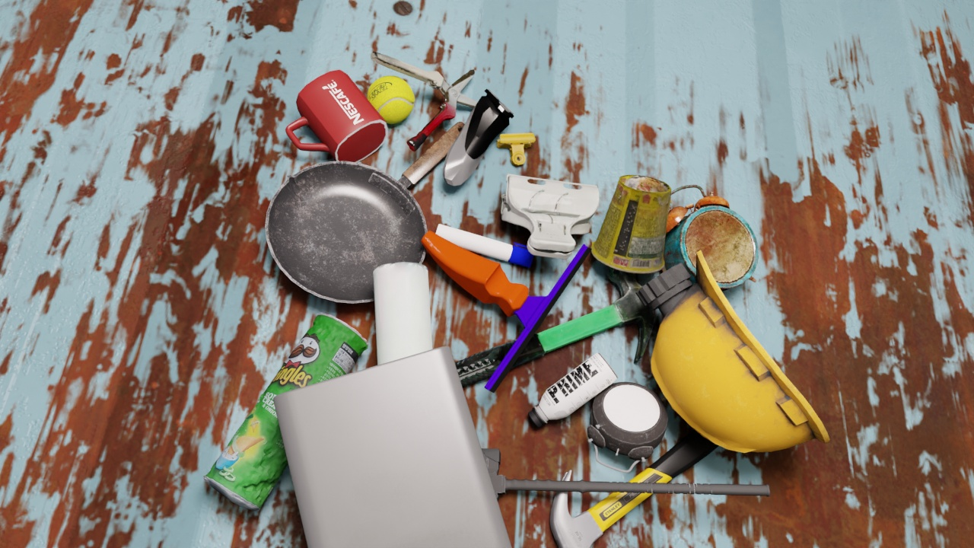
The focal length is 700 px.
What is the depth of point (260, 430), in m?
0.754
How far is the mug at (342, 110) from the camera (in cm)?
94.5
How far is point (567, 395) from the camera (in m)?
0.832
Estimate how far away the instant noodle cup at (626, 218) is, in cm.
91.6
